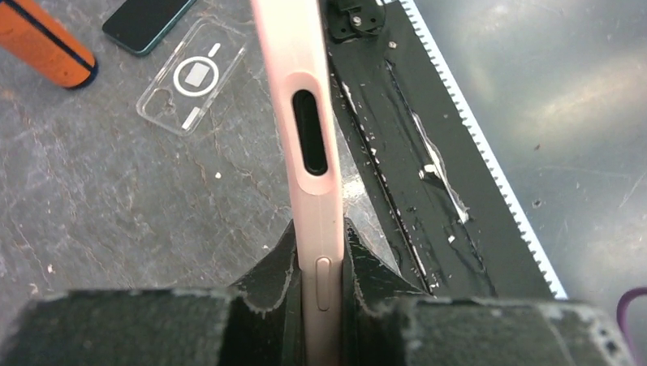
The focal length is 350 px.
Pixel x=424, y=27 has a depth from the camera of 43.7 cm.
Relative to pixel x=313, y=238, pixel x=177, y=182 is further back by 31.3 cm.
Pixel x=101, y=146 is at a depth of 41.4 cm.
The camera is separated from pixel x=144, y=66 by 44.1 cm.
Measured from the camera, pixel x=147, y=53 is 44.2 cm away.
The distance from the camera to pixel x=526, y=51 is 42.3 cm.
